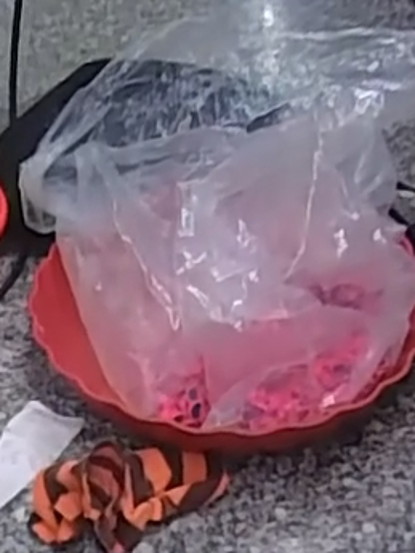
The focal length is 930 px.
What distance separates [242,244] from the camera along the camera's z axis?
0.542m

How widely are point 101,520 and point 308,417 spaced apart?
135 mm

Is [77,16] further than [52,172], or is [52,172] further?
[77,16]

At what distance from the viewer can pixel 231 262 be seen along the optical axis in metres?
0.531

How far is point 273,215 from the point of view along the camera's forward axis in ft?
1.984

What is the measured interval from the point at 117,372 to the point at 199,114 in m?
0.209

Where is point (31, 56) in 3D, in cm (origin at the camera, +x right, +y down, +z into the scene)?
(-18.7, -22.9, 100.5)

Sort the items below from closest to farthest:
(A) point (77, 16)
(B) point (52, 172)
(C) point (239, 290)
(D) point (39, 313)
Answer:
1. (C) point (239, 290)
2. (D) point (39, 313)
3. (B) point (52, 172)
4. (A) point (77, 16)

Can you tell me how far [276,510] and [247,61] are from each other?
1.202ft

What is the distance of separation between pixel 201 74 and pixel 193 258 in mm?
217

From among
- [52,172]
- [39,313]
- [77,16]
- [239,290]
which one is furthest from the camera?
[77,16]

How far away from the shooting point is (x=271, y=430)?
53.5 centimetres

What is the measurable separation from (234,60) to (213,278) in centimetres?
26.5

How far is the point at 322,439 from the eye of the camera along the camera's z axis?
55.7 centimetres

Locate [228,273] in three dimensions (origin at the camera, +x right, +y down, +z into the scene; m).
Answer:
(0.011, -0.001, 0.529)

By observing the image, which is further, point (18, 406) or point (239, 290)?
point (18, 406)

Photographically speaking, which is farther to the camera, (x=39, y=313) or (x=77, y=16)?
(x=77, y=16)

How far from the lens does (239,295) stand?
526 mm

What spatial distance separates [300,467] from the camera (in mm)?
546

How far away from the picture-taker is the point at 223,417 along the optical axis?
51.3cm

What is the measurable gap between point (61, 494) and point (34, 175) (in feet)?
0.802

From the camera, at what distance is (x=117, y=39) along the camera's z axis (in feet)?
3.294

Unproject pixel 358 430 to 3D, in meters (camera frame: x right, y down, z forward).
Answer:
(0.091, 0.093, 0.567)
